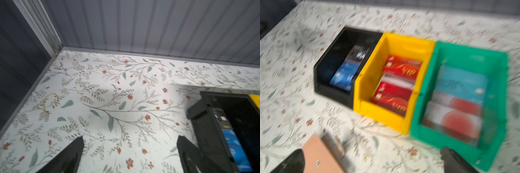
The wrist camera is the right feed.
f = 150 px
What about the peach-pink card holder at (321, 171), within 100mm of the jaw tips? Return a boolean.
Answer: false
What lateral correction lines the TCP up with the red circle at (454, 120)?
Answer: 140mm to the right
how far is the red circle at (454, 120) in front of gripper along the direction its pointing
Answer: 147mm
